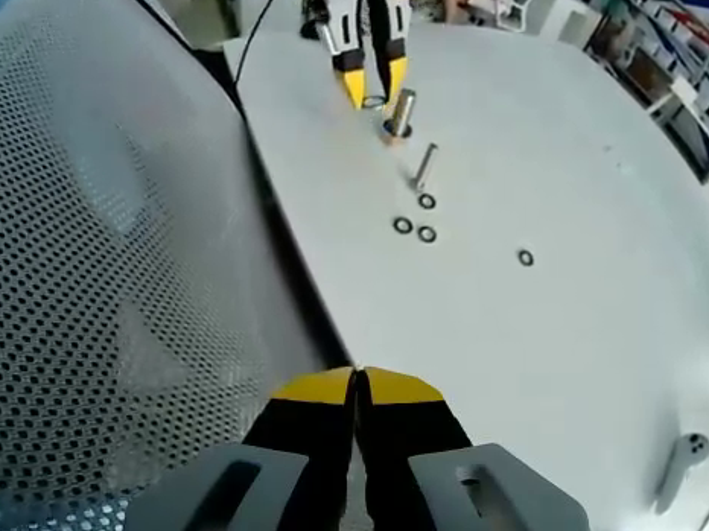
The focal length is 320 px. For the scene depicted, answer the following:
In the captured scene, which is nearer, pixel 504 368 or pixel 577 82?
pixel 504 368

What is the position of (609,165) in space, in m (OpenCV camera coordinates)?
(0.482, -0.168, 0.439)

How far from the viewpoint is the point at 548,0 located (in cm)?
206.8

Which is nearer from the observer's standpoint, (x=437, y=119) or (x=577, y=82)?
(x=437, y=119)

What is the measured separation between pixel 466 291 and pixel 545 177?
0.768 ft

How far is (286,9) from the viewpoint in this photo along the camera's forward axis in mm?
1443

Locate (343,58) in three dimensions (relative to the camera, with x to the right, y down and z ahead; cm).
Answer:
(-0.8, -18.0, 23.9)

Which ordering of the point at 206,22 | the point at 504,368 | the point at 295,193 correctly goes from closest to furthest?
the point at 504,368
the point at 295,193
the point at 206,22

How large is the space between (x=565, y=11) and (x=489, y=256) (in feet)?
13.370

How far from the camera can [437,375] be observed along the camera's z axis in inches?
10.09

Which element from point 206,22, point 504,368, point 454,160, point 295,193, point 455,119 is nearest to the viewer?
point 504,368

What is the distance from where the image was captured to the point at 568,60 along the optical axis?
647mm

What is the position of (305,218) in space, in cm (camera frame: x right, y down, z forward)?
(-4.7, -4.4, 29.9)

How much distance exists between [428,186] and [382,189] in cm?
5.3

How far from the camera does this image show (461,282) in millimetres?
296

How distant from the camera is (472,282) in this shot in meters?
0.297

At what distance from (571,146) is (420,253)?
384 millimetres

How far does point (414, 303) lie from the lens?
0.918 ft

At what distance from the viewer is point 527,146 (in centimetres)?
40.2

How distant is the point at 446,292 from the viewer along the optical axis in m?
0.289

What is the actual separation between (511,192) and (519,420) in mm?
261

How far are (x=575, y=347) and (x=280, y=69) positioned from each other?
0.530 meters
